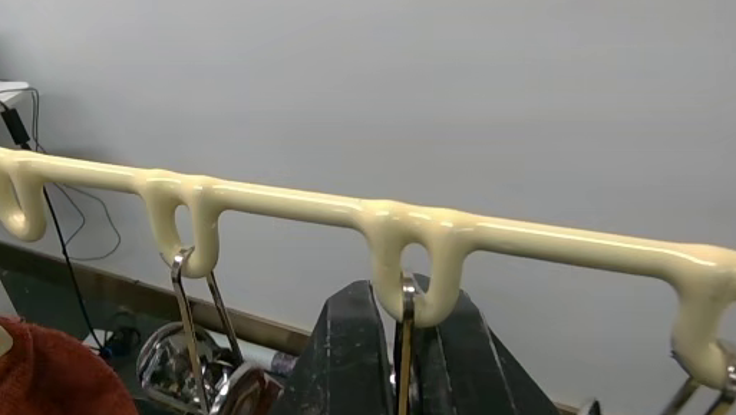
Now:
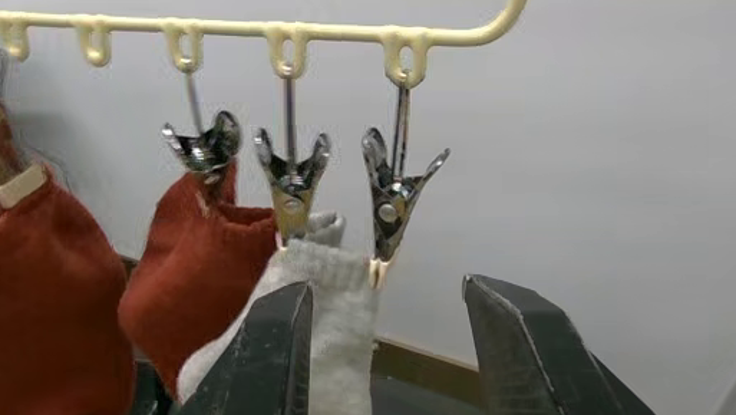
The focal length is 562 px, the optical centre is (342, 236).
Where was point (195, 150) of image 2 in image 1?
moved
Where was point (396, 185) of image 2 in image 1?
moved
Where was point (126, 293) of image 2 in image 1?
moved
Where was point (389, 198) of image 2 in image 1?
moved
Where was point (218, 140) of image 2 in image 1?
moved
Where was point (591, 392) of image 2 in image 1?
on the gripper
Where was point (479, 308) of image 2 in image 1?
on the gripper
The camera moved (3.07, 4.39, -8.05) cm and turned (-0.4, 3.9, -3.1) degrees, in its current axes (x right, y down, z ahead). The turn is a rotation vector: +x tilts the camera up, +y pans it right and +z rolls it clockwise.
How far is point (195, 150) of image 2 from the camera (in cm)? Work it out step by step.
In image 1: it moved, so can't triangulate
Estimated depth ~ 19.8 cm
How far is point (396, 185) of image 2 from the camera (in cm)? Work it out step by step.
In image 1: it moved, so can't triangulate
Estimated depth ~ 18.7 cm
